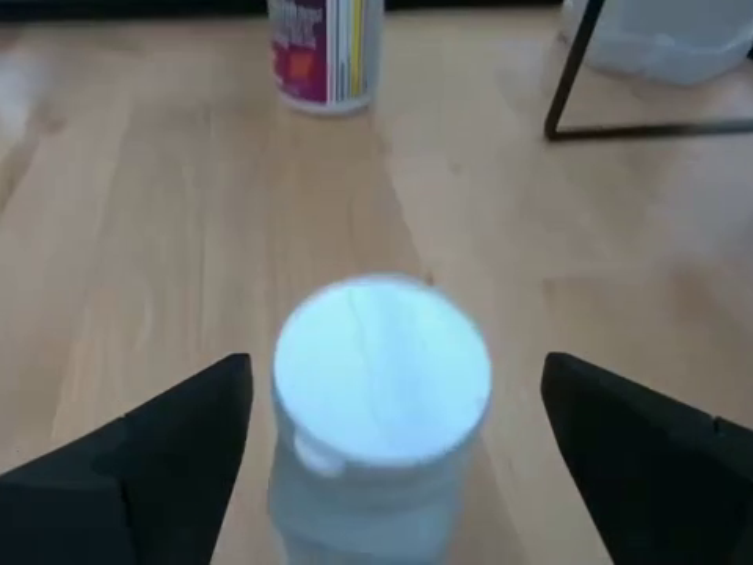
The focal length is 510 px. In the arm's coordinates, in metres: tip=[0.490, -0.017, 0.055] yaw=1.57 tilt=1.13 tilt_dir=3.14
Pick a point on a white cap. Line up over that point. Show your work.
White cap: pixel (381, 374)
Spot straight below the gripper: (395, 372)
Offset right in the image ~ -0.004 m
Offset up in the image ~ -0.012 m
Image right, in the arm's axes = (cos(yaw), sin(yaw)) = (cos(1.57), sin(1.57)) = (0.001, 1.000)
Image up, in the arm's axes = (-sin(yaw), cos(yaw)) = (-1.000, 0.001)
Move = offset right * image right + offset up * image up = -0.004 * (0.001, 1.000) + (-0.012) * (-1.000, 0.001) = (0.012, -0.004) m
Target = tip + move = (0.490, -0.017) + (0.012, -0.004) = (0.502, -0.021) m
Distance to move = sqrt(0.012**2 + (-0.004)**2) = 0.013 m
Lined up before moving (within 0.02 m)? 0.013 < 0.02, so yes
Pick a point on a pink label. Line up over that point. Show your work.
Pink label: pixel (319, 57)
Spot straight below the gripper: (395, 372)
Offset right in the image ~ -0.026 m
Offset up in the image ~ 0.219 m
Image right, in the arm's axes = (cos(yaw), sin(yaw)) = (cos(1.57), sin(1.57)) = (0.001, 1.000)
Image up, in the arm's axes = (-sin(yaw), cos(yaw)) = (-1.000, 0.001)
Move = offset right * image right + offset up * image up = -0.026 * (0.001, 1.000) + 0.219 * (-1.000, 0.001) = (-0.219, -0.026) m
Target = tip + move = (0.490, -0.017) + (-0.219, -0.026) = (0.271, -0.043) m
Distance to move = sqrt((-0.219)**2 + (-0.026)**2) = 0.221 m
Lined up before moving (within 0.02 m)? 0.221 >= 0.02, so no
